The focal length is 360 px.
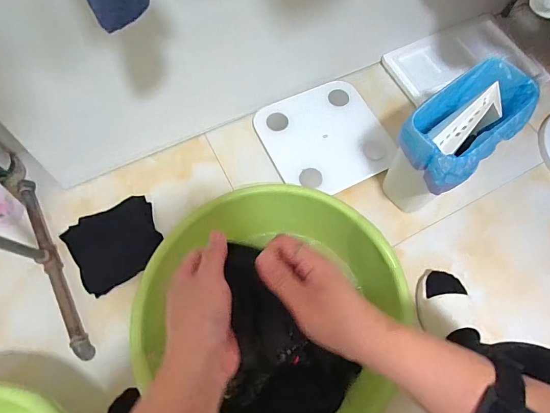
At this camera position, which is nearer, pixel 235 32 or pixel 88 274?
pixel 88 274

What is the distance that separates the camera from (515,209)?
0.892 m

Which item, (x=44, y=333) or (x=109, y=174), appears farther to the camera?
(x=109, y=174)

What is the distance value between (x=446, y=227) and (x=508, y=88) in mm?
313

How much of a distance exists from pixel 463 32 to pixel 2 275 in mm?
1287

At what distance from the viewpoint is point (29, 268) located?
2.682 ft

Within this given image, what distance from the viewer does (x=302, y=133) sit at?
921 mm

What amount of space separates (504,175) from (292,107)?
0.590 metres

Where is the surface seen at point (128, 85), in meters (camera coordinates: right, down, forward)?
(-0.311, -0.262, 0.821)

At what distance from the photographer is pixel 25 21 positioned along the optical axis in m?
0.691

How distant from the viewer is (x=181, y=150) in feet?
3.053

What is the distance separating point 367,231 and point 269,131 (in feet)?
1.323

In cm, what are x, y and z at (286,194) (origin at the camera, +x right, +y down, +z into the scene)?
(2.4, -2.2, 70.1)

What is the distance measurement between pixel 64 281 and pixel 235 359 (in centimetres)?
64.3

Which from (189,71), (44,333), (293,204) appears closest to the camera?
(293,204)

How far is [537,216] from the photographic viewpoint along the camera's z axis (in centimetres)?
85.3

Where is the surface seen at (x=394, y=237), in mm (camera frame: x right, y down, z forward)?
(297, 76, 876)

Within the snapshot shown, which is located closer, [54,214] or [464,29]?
[54,214]

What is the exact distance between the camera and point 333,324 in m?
0.290

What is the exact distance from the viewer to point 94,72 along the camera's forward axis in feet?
2.576

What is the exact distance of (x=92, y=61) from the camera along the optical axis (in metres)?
0.773

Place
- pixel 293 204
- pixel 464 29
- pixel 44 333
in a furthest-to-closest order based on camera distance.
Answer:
pixel 464 29 → pixel 44 333 → pixel 293 204

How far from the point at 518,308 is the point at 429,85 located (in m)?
0.598
